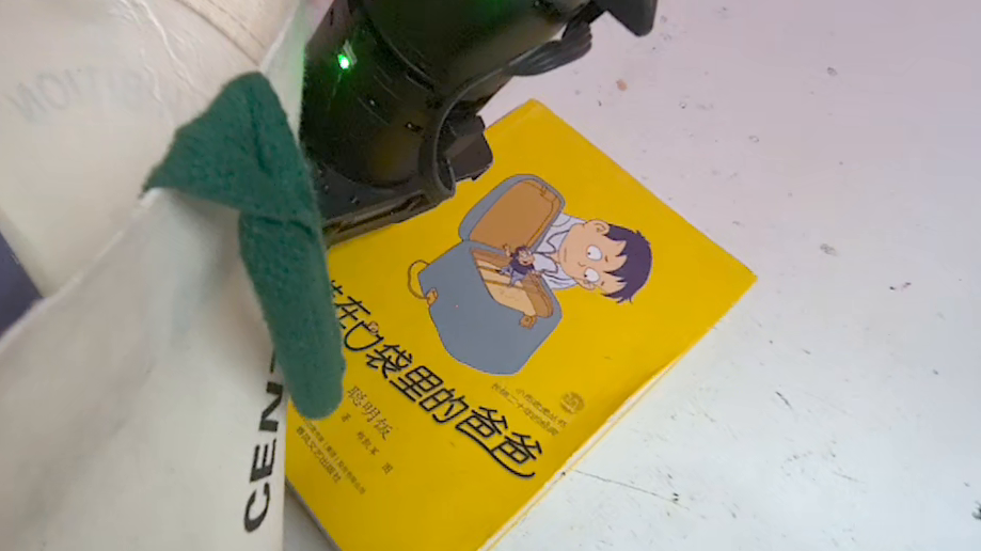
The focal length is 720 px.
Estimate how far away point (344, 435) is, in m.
0.291
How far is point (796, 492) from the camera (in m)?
0.288
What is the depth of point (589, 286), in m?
0.332
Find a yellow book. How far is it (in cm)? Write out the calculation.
Pixel: (521, 308)
Edge pixels: (306, 504), (632, 178)
Span in the image = sqrt((632 - 306)^2 + (504 - 178)^2) = 461 px
True span ≈ 21.5 cm
Distance from the camera = focal length * true span / span in the image = 720 * 21.5 / 461 = 33.6 cm
